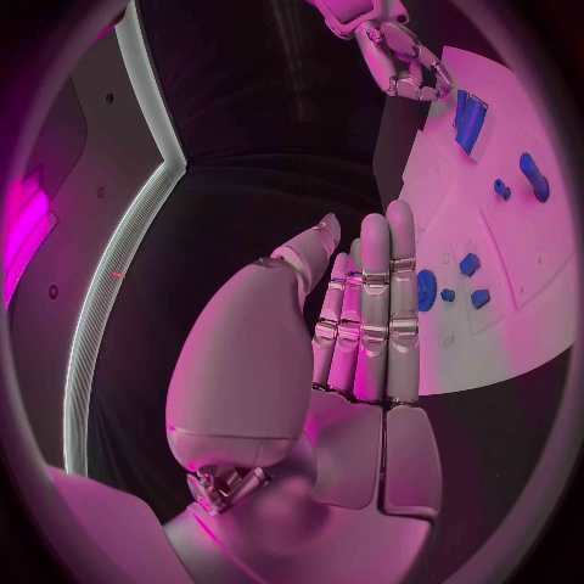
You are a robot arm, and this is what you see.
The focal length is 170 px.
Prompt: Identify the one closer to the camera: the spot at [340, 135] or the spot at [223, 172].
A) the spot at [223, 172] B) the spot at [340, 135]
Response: B) the spot at [340, 135]

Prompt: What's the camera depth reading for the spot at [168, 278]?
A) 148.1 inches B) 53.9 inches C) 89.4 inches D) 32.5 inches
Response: D) 32.5 inches

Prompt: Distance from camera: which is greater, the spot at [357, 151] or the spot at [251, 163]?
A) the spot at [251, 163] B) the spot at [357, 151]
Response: A) the spot at [251, 163]

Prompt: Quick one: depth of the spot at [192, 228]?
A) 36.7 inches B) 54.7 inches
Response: A) 36.7 inches

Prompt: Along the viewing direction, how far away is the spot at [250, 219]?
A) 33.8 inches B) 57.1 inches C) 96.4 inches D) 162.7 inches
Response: A) 33.8 inches

